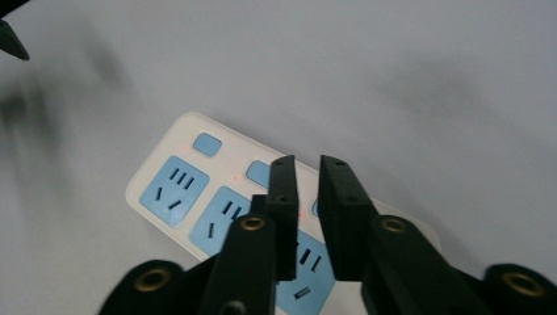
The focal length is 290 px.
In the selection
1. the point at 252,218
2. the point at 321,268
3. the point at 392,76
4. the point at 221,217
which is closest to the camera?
the point at 252,218

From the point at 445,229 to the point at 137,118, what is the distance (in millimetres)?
235

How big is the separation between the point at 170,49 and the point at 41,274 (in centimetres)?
20.5

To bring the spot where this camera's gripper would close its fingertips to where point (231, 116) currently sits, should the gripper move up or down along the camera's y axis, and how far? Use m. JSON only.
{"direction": "up", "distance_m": 0.038}

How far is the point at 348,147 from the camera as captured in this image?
183 millimetres

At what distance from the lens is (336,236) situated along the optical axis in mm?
76

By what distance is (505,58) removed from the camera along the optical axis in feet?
0.599

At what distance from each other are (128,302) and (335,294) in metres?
0.097

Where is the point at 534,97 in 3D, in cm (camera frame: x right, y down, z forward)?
(15.2, -3.5, 16.8)

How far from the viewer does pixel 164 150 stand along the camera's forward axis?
0.592 feet

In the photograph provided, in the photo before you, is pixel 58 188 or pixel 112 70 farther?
pixel 112 70

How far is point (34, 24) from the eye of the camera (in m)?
0.342

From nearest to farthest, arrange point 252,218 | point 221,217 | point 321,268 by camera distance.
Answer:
point 252,218, point 321,268, point 221,217

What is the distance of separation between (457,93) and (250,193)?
0.145 metres

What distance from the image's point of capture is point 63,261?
199mm

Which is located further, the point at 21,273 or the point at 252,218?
the point at 21,273

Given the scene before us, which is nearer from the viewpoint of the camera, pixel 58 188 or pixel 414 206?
pixel 414 206

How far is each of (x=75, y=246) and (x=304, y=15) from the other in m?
0.251

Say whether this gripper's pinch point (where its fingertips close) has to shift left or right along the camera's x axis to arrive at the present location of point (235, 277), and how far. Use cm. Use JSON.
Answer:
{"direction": "left", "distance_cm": 1.7}

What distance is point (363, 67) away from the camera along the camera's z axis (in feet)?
0.676

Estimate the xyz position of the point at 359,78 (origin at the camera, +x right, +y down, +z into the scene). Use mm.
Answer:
(58, -56, 203)

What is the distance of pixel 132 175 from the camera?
21.5cm

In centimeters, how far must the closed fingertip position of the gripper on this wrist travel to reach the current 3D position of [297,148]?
8.0

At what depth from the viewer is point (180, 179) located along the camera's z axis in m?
0.168

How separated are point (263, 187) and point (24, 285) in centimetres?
18.9

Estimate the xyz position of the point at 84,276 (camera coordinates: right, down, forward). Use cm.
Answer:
(-13.0, 8.0, 19.0)

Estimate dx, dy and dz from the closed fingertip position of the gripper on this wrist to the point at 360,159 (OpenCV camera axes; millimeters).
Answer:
(43, -5, 65)
